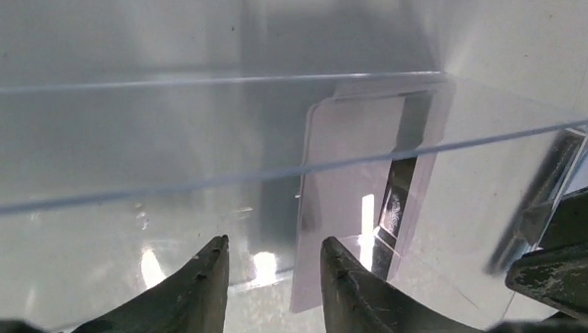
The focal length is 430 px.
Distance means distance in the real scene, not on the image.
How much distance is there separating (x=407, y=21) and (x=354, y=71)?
0.089 feet

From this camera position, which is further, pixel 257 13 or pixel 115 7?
pixel 257 13

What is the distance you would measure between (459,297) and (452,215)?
81 millimetres

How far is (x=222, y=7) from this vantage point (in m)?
0.128

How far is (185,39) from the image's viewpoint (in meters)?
0.126

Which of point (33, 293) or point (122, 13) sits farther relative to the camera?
point (33, 293)

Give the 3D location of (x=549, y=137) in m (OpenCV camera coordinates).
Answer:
(0.146, -0.016, 0.250)

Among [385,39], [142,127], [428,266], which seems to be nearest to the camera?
[142,127]

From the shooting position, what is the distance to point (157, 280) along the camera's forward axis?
0.158 meters

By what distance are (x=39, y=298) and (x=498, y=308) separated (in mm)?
317

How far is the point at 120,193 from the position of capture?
132 millimetres

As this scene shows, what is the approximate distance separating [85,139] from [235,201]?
5.8cm

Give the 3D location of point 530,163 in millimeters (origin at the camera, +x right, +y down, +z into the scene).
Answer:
(138, -1, 253)

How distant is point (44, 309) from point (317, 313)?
128mm

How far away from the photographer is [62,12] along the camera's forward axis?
4.25 inches

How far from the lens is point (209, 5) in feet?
0.411

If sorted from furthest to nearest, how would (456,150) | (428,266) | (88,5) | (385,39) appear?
(428,266), (456,150), (385,39), (88,5)

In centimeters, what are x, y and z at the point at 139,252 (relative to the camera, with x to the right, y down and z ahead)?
(-5.5, 3.1, 14.9)

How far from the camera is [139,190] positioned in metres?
0.136

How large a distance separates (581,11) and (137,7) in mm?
206

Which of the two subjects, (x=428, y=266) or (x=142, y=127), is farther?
(x=428, y=266)

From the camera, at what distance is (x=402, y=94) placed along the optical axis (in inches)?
7.01

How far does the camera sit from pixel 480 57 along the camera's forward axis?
0.192m
